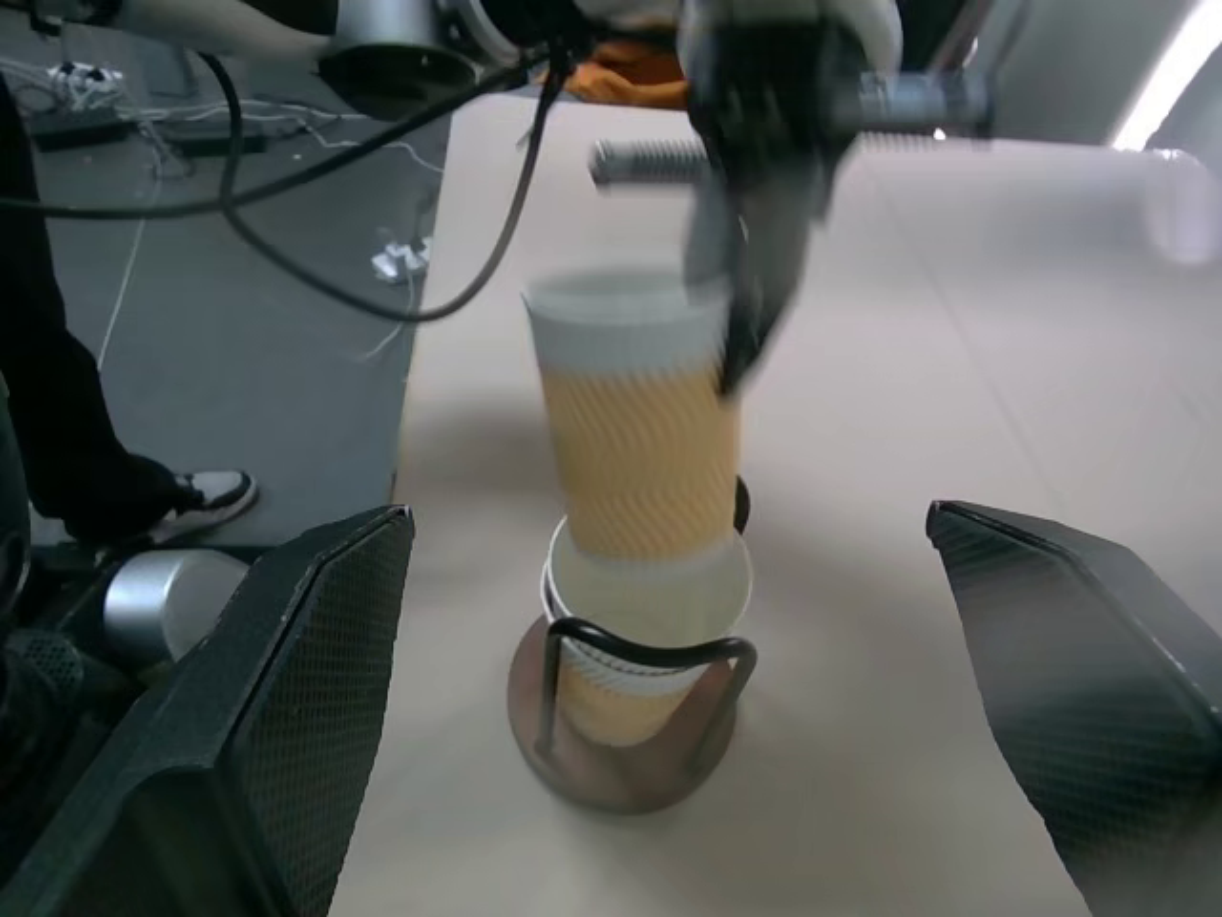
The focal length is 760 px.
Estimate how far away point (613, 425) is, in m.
0.205
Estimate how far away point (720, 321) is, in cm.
19.9
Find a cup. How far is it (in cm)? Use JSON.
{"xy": [631, 348], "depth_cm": 18.9}
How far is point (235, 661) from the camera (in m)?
0.064
